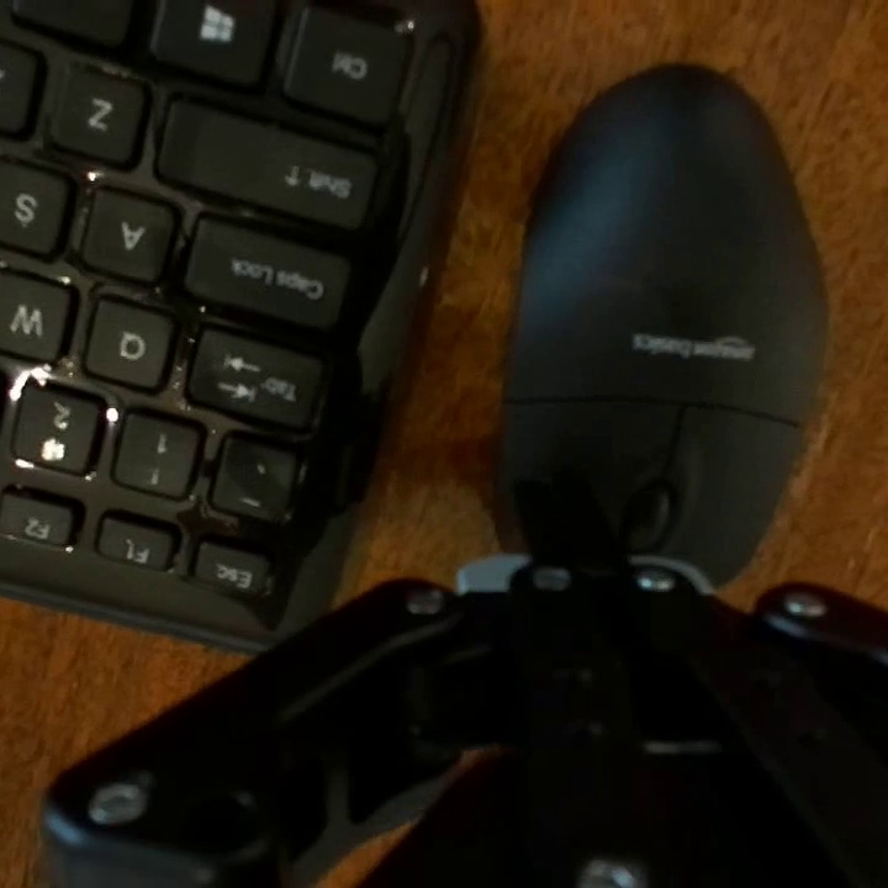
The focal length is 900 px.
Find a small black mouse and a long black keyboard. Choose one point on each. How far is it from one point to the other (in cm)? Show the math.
Small black mouse: at (671, 247), depth: about 16.3 cm
Long black keyboard: at (128, 228), depth: about 16.2 cm
Gap in the image plane: about 9.7 cm
Depth gap = 16.3 - 16.2 = 0.1 cm
Total distance = sqrt(gap in the image plane^2 + depth gap^2) = sqrt(9.7^2 + 0.1^2) = 9.7 cm
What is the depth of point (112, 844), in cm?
8.0
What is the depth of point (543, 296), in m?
0.171
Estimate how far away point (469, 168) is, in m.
0.182
